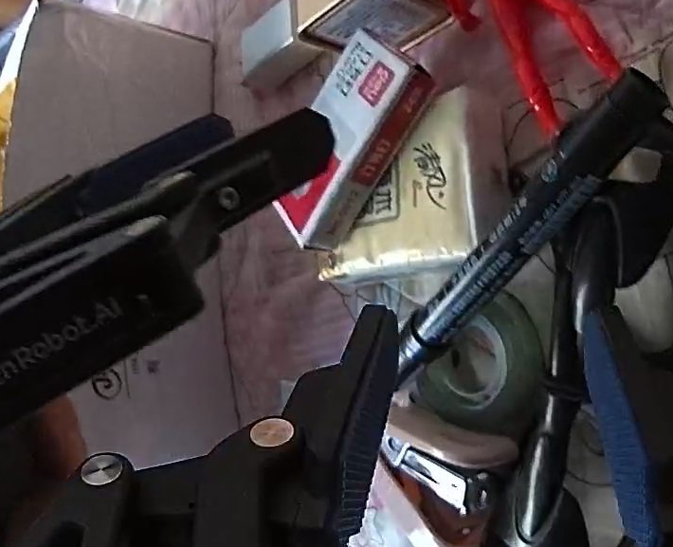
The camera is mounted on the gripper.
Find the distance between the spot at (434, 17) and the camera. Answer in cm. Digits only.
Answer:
19.7
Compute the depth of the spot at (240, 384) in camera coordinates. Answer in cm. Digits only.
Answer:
30.9
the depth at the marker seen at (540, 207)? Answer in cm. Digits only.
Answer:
13.5
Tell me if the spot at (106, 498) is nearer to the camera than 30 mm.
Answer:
No
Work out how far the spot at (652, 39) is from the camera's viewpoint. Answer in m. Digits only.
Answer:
0.141
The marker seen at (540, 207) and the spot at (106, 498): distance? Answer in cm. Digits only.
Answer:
11.3
